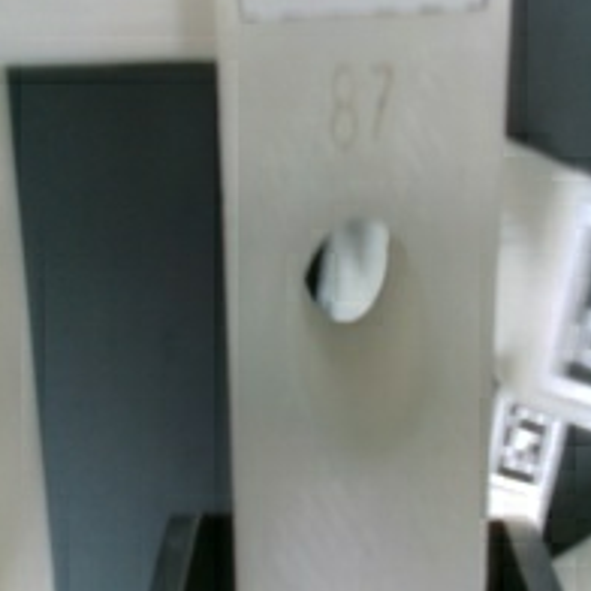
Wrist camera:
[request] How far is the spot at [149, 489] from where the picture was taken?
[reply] 21.3 centimetres
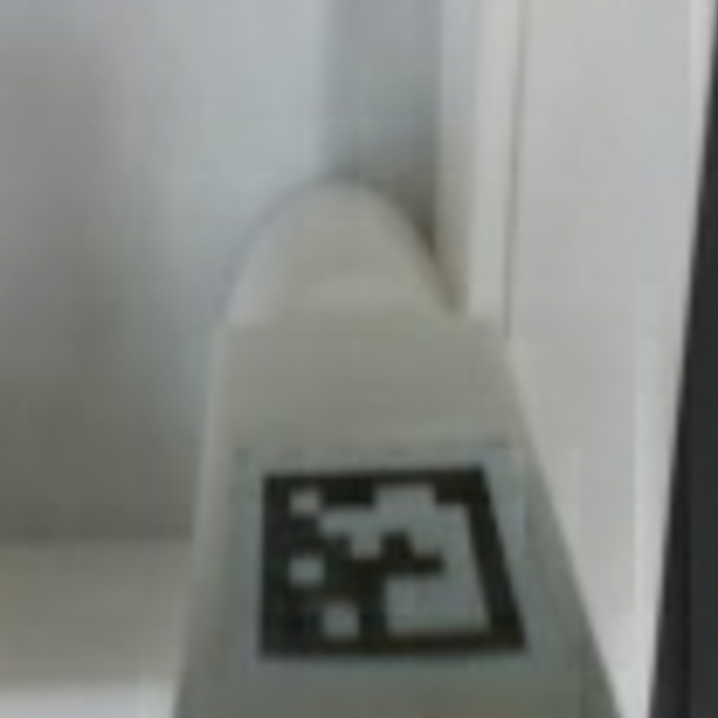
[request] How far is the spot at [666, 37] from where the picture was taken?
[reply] 12.4 centimetres
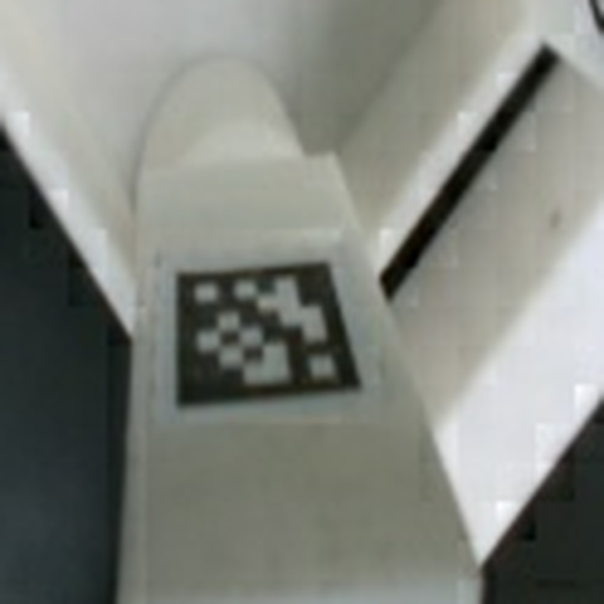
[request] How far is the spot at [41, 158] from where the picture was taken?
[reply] 11.5 centimetres
